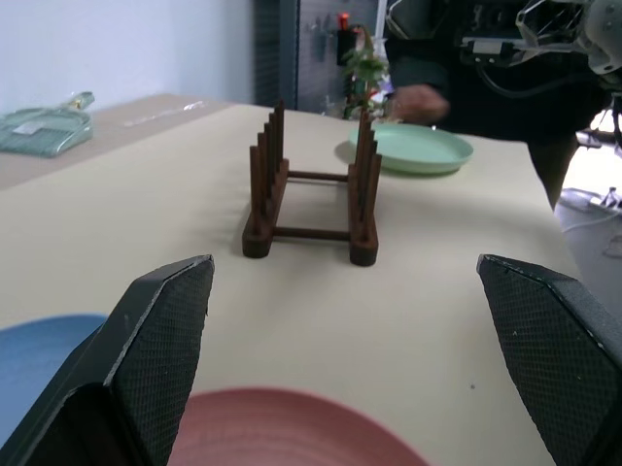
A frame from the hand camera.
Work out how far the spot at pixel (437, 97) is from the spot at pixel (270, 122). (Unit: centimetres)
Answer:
About 51.3cm.
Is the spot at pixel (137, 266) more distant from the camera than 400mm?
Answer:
No.
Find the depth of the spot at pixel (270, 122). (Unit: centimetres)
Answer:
About 34.8cm.
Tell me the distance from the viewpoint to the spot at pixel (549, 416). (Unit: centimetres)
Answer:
About 7.3cm.
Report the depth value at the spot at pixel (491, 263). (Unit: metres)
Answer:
About 0.098m.
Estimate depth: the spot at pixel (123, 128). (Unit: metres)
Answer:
About 0.635m.
